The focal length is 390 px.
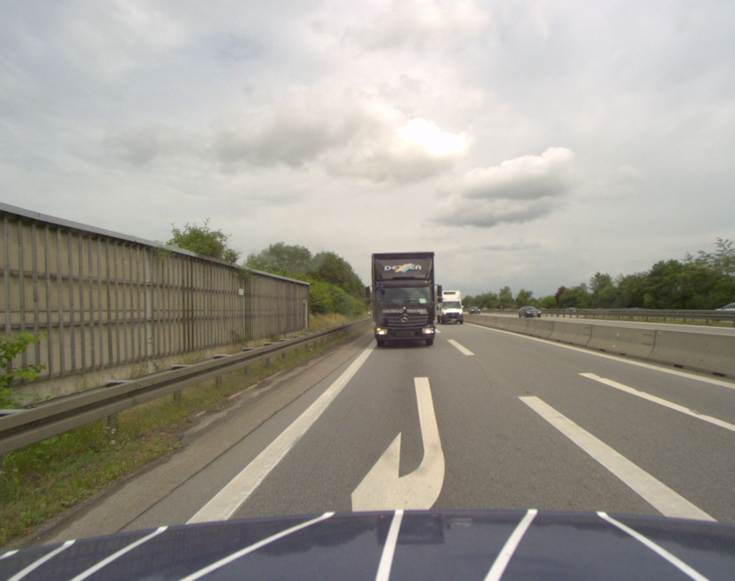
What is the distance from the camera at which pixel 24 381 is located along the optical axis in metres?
5.62

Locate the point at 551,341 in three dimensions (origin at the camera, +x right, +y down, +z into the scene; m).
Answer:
(7.93, 2.19, 16.17)

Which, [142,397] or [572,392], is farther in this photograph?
[572,392]

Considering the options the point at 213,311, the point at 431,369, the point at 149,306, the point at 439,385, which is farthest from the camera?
the point at 213,311

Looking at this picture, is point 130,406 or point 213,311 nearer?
point 130,406

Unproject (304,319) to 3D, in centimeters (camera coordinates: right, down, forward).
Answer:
(-327, 158, 2154)

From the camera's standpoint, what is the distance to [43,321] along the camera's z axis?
638 centimetres

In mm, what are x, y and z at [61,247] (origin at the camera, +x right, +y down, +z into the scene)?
(-4833, -660, 6790)

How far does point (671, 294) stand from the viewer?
2608 inches

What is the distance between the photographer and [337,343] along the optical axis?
18115 millimetres

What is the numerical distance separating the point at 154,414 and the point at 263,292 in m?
9.76

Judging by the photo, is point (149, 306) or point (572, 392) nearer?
point (572, 392)

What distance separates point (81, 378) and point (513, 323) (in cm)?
2086

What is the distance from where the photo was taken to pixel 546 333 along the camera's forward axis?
17196 mm

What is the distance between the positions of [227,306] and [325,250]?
2050 inches

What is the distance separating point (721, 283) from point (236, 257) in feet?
234

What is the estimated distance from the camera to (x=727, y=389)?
21.9 ft

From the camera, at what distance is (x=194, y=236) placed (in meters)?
11.0

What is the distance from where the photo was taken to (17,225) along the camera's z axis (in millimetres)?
6022

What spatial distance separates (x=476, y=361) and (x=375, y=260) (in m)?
6.82

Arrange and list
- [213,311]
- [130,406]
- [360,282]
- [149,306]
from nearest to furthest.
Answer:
[130,406], [149,306], [213,311], [360,282]

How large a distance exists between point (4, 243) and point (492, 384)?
8283 millimetres

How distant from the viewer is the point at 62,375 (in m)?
6.72
